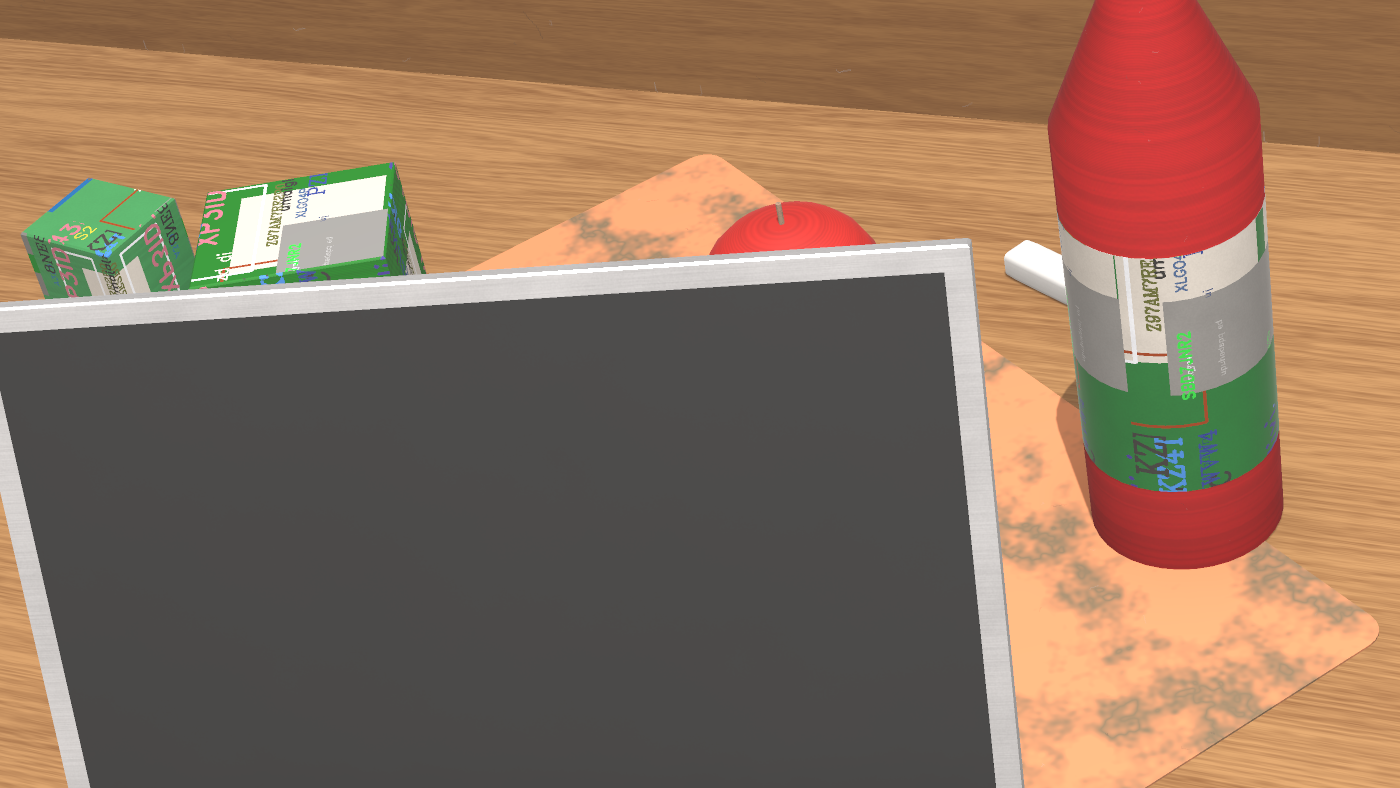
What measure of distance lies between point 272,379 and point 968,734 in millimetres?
271

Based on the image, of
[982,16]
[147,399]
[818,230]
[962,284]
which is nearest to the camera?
[962,284]

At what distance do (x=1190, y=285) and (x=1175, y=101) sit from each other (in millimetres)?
73

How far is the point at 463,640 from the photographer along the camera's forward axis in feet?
3.324

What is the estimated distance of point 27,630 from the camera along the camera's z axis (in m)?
1.205

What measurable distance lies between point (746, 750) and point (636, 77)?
849mm

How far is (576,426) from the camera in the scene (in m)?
0.975

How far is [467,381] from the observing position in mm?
975

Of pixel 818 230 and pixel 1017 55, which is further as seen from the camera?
pixel 1017 55

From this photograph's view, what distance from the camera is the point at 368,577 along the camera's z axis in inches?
39.77

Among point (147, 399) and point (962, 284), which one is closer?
point (962, 284)

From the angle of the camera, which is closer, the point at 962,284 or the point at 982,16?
the point at 962,284

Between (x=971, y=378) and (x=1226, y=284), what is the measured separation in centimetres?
13.9

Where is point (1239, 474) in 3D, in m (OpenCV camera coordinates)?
(0.206, 0.031, 1.088)

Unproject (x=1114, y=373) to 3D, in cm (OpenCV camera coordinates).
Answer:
(15.5, -0.8, 106.4)

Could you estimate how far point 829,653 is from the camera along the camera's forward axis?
0.990 m

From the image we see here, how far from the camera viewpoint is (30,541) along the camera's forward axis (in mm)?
1029

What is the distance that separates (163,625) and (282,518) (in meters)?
0.066

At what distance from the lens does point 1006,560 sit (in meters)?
1.134

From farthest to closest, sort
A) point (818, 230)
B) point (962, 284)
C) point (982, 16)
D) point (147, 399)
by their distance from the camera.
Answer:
1. point (982, 16)
2. point (818, 230)
3. point (147, 399)
4. point (962, 284)

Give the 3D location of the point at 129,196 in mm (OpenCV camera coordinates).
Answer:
(-222, -77, 1111)

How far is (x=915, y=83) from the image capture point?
1.709 metres

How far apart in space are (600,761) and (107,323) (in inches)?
9.18
